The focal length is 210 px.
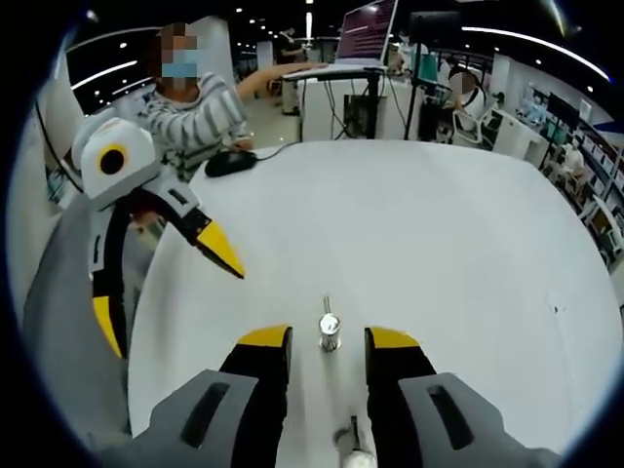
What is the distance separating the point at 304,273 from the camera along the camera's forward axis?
212 millimetres

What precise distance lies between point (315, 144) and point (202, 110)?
0.301 m

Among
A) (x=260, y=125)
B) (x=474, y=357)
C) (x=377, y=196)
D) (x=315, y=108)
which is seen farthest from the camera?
(x=260, y=125)

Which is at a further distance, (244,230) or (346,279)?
(244,230)

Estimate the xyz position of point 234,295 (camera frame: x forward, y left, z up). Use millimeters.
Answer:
(194, 91, -61)

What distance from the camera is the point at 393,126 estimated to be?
164.8cm

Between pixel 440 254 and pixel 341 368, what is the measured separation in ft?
0.558

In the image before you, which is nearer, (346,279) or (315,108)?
(346,279)

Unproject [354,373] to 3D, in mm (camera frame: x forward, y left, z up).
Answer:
(144, -26, -114)

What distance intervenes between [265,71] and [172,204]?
0.436m

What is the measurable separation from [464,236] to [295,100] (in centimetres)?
358.1

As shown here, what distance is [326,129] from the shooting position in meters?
1.735

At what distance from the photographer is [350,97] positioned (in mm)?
1657

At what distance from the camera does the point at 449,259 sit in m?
0.215

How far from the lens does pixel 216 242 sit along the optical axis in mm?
138

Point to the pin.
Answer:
(330,331)

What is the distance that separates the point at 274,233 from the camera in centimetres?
25.0

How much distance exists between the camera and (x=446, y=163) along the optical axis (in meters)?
0.376
